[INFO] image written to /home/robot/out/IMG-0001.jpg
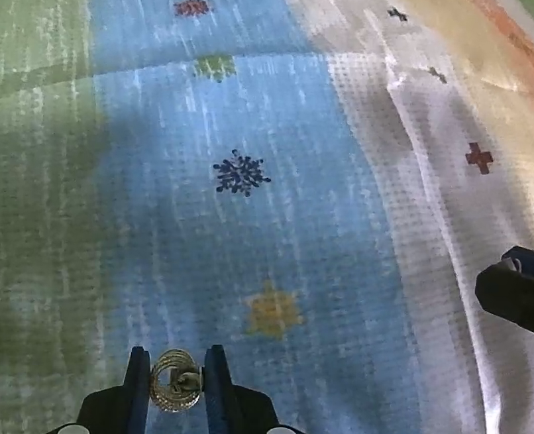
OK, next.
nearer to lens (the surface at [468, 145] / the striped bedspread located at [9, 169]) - The striped bedspread located at [9, 169]
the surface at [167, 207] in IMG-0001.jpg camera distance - 0.156 meters
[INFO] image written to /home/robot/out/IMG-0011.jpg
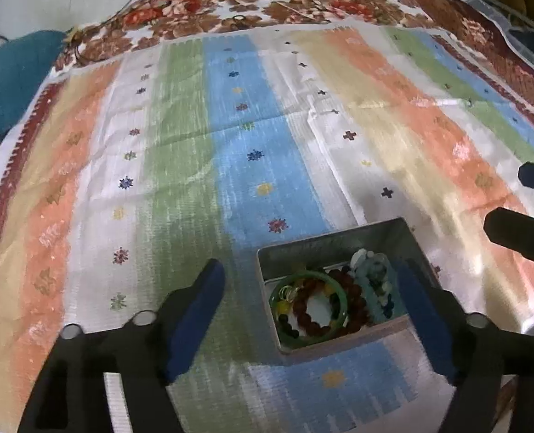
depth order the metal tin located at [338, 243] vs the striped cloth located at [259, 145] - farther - The striped cloth
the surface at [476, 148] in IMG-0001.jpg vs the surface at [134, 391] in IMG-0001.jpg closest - The surface at [134, 391] in IMG-0001.jpg
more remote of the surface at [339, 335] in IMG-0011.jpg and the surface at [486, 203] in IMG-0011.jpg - The surface at [486, 203] in IMG-0011.jpg
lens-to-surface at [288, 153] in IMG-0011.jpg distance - 0.377 meters
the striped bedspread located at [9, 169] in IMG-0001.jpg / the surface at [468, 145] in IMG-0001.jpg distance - 0.232 meters
